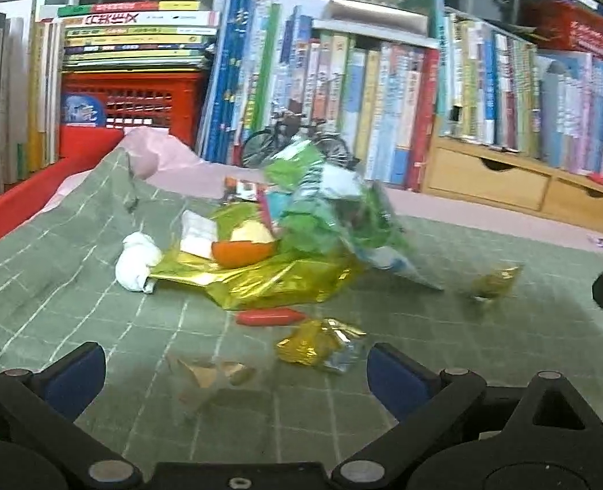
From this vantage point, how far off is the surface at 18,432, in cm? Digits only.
6.1
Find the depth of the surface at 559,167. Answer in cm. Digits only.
67.4
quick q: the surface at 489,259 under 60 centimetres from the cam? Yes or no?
yes
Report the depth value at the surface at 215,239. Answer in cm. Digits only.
28.7
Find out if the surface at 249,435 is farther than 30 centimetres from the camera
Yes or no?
no
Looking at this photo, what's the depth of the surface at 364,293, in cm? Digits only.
34.1
